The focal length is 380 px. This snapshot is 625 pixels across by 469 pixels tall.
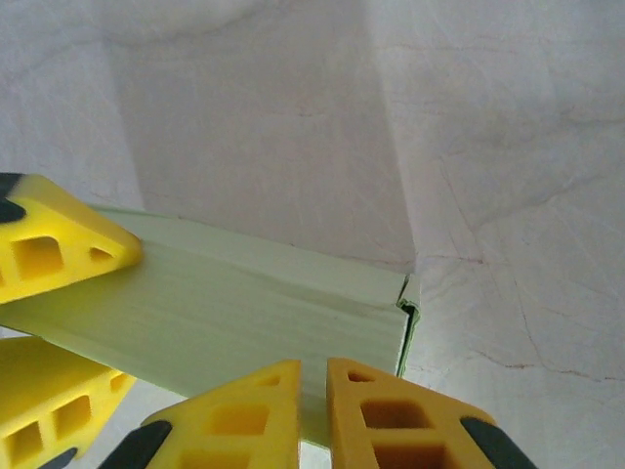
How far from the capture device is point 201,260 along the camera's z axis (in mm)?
125

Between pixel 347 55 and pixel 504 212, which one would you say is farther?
pixel 347 55

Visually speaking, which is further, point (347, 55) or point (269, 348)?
point (347, 55)

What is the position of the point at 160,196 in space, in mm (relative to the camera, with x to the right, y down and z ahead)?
(-95, -25, 246)

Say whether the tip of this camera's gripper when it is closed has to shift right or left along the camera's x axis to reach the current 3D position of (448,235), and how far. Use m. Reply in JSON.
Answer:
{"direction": "right", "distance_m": 0.072}

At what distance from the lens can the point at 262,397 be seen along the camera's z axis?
0.235 ft

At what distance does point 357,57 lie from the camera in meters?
0.219

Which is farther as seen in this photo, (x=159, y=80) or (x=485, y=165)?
(x=159, y=80)

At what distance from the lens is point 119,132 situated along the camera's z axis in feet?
0.848

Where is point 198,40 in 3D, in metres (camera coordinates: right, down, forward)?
(-0.071, -0.127, 0.247)

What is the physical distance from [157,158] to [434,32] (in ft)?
0.598

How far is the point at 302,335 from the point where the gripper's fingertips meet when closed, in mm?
17

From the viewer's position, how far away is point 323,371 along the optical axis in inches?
3.95

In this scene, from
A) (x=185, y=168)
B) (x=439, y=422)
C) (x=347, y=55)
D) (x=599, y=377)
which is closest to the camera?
(x=439, y=422)

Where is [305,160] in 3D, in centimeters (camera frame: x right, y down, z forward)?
(-0.2, -4.4, 22.3)

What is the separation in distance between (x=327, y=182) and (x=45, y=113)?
0.218 m

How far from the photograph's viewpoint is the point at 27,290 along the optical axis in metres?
0.096

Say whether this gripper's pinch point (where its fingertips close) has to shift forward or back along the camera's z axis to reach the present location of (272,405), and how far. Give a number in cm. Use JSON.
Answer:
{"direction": "back", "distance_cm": 2.4}

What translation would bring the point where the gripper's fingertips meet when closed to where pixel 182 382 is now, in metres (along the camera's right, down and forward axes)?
(-0.037, 0.006, 0.013)

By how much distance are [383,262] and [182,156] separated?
142 millimetres

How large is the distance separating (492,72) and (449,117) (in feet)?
0.103

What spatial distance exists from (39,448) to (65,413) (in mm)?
10

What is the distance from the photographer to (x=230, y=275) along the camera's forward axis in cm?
12.2

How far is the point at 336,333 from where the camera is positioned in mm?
107

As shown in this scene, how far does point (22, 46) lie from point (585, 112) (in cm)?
37.4

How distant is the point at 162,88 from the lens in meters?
0.252

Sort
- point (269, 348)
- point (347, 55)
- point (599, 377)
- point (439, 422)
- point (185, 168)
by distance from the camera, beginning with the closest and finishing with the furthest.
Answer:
point (439, 422), point (269, 348), point (599, 377), point (347, 55), point (185, 168)
